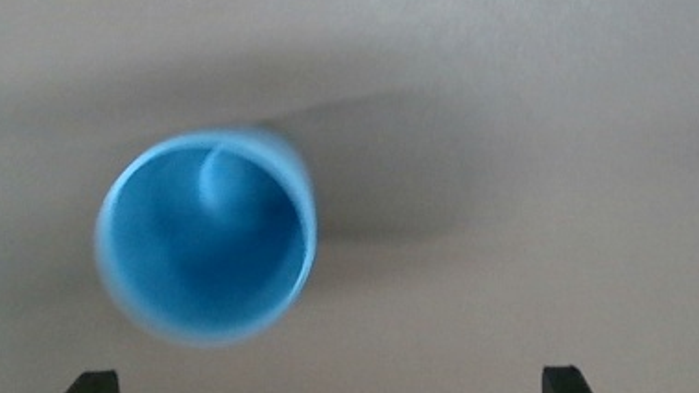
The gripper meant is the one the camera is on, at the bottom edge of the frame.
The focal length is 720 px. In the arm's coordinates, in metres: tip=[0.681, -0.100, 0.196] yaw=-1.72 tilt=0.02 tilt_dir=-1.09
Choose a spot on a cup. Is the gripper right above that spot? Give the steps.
Cup: pixel (207, 237)
Spot straight below the gripper: (347, 204)
Error right in the image ≈ -0.065 m
Error up in the image ≈ -0.012 m
Image right, in the arm's axes = (cos(yaw), sin(yaw)) = (cos(-1.72), sin(-1.72)) = (-0.149, -0.989)
Image up, in the arm's axes = (-sin(yaw), cos(yaw)) = (0.989, -0.149)
Move = error right × image right + error up × image up = -0.065 × (-0.149, -0.989) + (-0.012) × (0.989, -0.149) = (-0.002, 0.066) m
Goal = tip + move = (0.681, -0.100) + (-0.002, 0.066) = (0.679, -0.034) m
Distance to move = √((-0.002)² + 0.066²) = 0.066 m
Lined up (within 0.02 m)? 0.066 ≥ 0.02, so no
